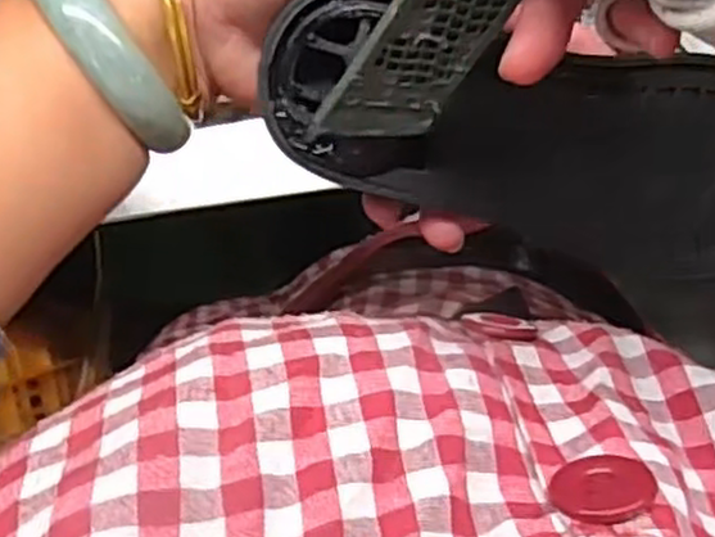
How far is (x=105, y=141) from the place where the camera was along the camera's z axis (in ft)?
0.900

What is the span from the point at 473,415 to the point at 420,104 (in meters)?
0.088

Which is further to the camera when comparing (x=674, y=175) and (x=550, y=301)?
(x=550, y=301)

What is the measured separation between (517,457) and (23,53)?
0.175 meters

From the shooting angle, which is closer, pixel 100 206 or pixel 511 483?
pixel 511 483

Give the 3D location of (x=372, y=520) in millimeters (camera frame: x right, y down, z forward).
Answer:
(4, 53, 190)

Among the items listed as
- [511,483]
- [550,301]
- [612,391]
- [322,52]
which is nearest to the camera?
[511,483]

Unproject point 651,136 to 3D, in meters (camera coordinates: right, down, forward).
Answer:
(0.099, -0.044, 0.292)

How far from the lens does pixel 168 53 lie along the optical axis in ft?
0.898

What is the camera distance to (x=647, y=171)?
29.5 cm

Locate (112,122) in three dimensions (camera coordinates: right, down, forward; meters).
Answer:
(-0.071, -0.043, 0.273)

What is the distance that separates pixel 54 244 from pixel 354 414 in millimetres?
121

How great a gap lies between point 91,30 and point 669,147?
7.21 inches

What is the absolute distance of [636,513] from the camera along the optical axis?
7.35 inches

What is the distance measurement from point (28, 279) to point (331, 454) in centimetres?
12.8

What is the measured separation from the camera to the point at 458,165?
28.7 centimetres

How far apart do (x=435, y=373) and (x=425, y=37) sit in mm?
86

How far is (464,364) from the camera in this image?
0.232 metres

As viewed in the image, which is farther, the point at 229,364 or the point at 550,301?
the point at 550,301

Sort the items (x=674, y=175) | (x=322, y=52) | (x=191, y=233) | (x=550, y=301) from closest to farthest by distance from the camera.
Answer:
(x=322, y=52)
(x=674, y=175)
(x=550, y=301)
(x=191, y=233)

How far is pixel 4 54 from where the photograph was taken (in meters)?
0.261

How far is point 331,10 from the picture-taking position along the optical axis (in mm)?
263

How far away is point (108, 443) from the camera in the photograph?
19.7 centimetres
